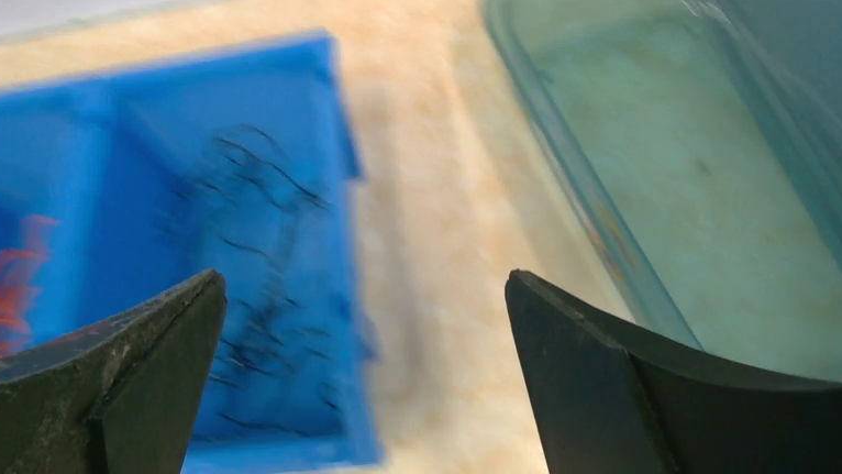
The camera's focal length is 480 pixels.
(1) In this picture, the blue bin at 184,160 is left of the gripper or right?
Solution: left
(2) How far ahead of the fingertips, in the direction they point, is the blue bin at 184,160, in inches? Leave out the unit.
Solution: 7.0
